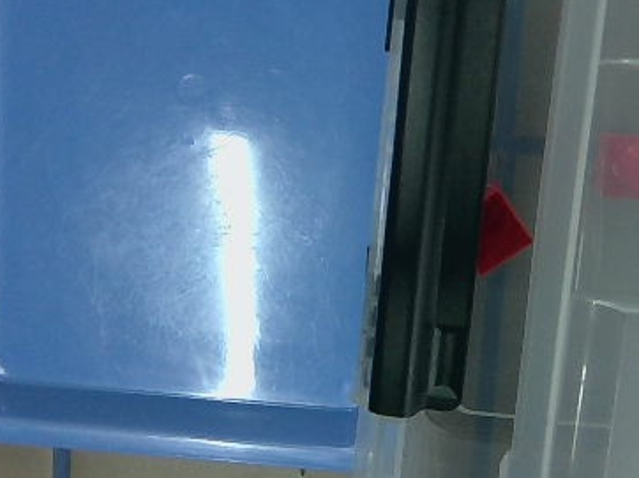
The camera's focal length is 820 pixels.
depth from camera for point (532, 78)
In centimeters, please. Format: JSON
Answer:
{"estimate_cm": 42.4}
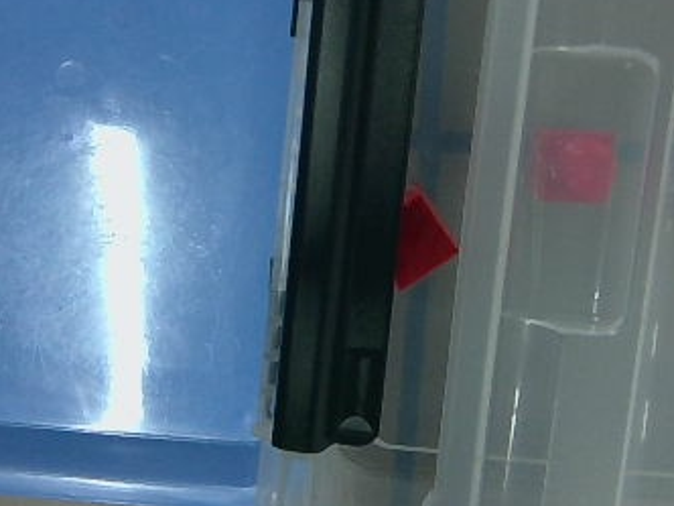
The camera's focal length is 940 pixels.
depth from camera for point (315, 155)
In centimeters, please. Format: JSON
Answer:
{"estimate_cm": 26.9}
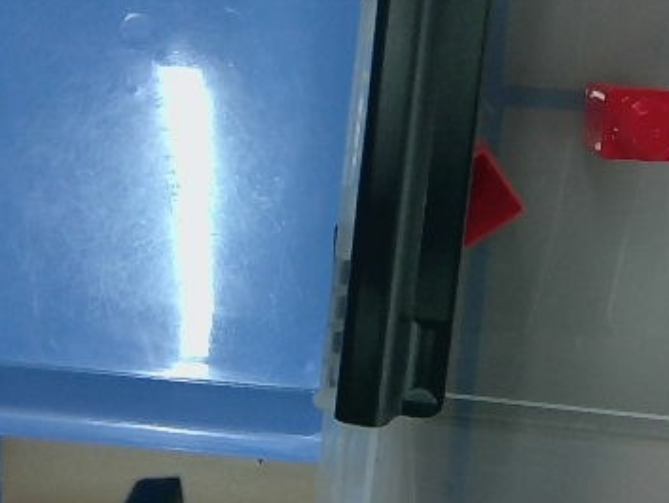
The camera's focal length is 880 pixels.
depth from camera for point (573, 215)
In centimeters, please. Format: JSON
Answer:
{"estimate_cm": 42.4}
